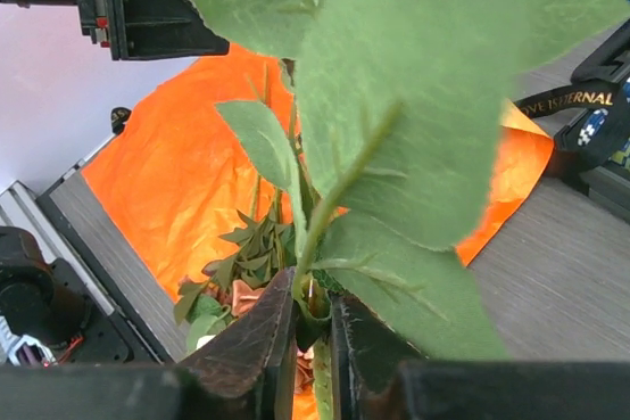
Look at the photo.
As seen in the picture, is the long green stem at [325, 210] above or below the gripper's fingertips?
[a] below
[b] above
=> b
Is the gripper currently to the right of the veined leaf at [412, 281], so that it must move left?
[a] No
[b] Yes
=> a
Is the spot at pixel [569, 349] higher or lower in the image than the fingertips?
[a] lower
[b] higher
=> a
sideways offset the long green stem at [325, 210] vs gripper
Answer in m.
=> right by 0.004 m
